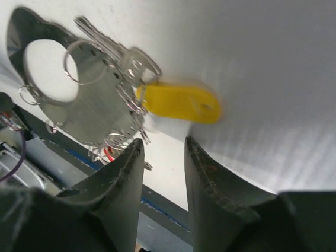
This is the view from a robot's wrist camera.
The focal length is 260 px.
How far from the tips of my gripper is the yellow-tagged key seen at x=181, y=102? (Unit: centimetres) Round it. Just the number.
4
